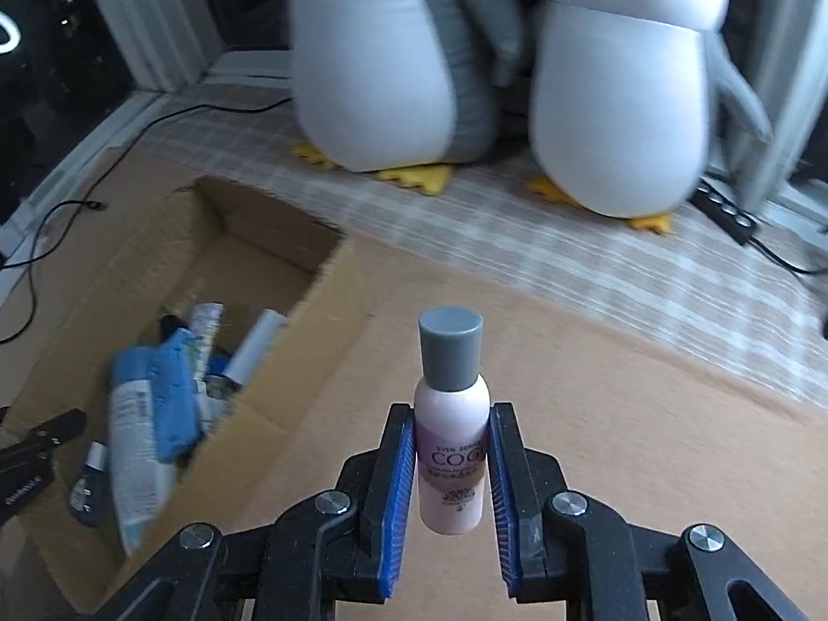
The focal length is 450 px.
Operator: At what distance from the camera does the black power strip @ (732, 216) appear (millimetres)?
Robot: Somewhere near 284 mm.
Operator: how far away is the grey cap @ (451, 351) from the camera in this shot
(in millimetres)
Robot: Estimated at 99 mm.
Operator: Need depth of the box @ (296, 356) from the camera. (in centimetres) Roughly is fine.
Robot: Depth: 21 cm.
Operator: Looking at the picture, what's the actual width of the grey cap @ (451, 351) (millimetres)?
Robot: Roughly 14 mm.
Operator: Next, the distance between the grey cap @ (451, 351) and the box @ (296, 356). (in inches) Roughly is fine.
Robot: roughly 5 in
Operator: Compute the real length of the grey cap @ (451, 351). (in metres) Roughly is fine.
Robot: It comes to about 0.02 m.
